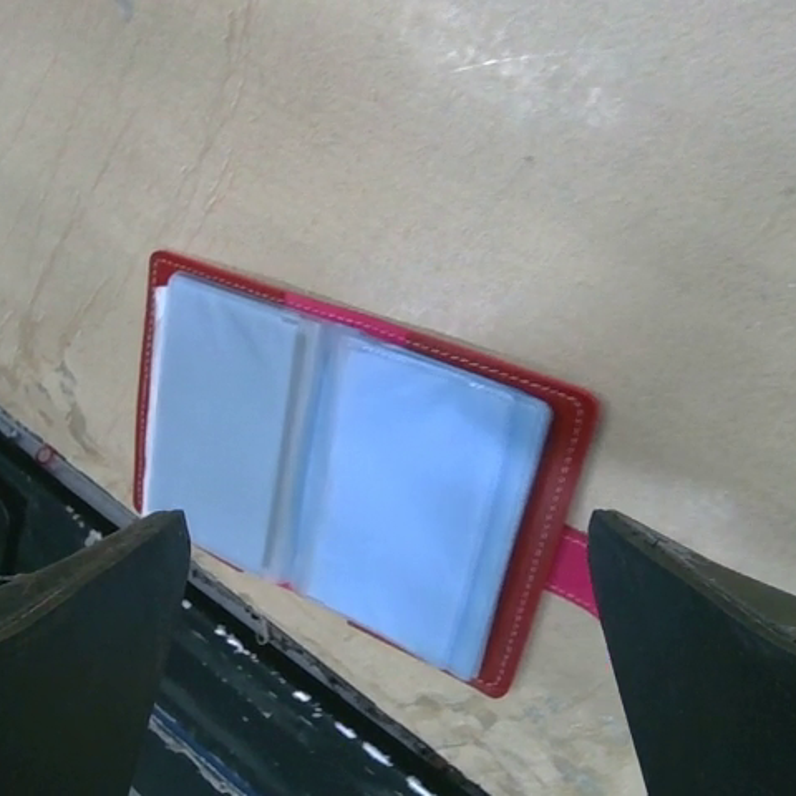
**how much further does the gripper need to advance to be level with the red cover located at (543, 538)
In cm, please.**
3.0 centimetres

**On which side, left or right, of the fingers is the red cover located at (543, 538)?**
right

